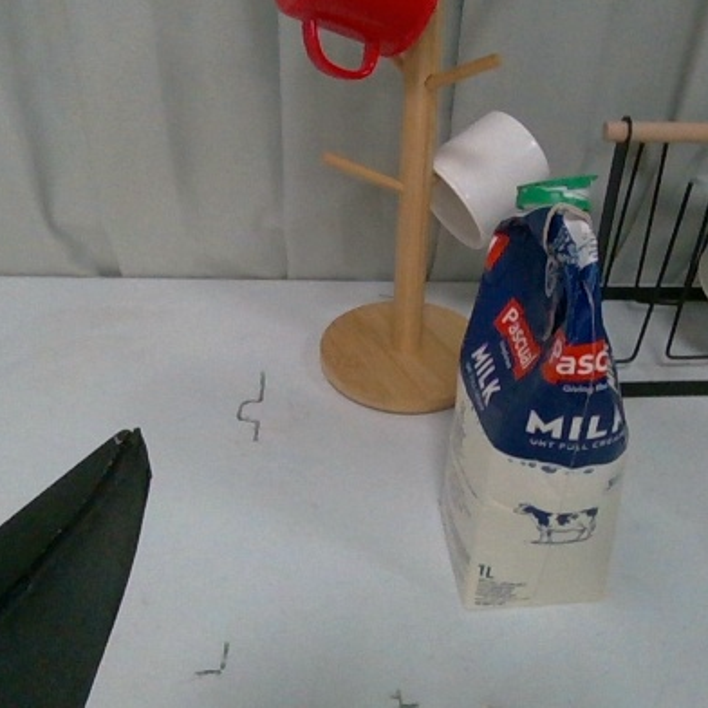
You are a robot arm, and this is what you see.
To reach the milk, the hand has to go right.
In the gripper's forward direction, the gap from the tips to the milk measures 14.6 cm.
